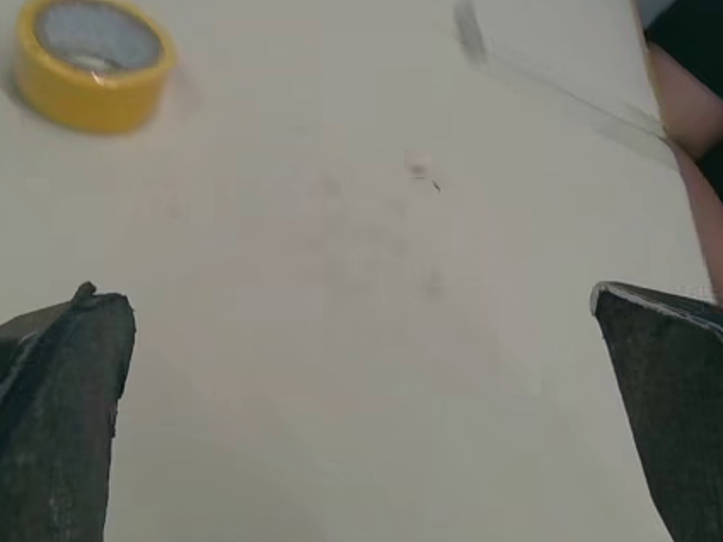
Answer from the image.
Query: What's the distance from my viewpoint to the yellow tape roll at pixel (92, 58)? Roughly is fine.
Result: 21 centimetres
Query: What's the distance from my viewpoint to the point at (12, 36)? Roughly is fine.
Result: 21 centimetres
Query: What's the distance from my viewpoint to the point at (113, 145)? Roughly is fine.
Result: 19 centimetres
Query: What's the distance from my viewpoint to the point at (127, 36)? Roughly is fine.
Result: 22 centimetres
